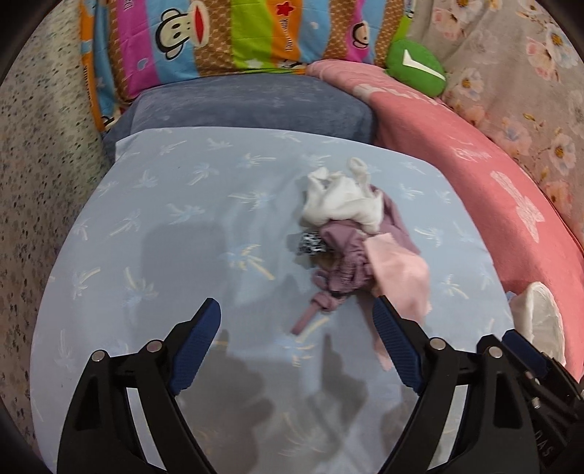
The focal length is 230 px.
- Guess how far the spot at pixel (461, 99) is from the lens. [cm] No need to be exact. Say it as you would aloud.
- seventy-four centimetres
- Is the spot at pixel (354, 405) nearer the camera than the spot at pixel (466, 109) is? Reply YES or NO.
- YES
- Looking at this photo, what's the depth of the spot at pixel (216, 218)? [cm] No need to be exact. Say it as you would aloud.
- twenty-four centimetres
- At what distance from the camera does the spot at pixel (335, 111) appear? [cm] No need to be exact. Say it as you would aloud.
- fifty-seven centimetres
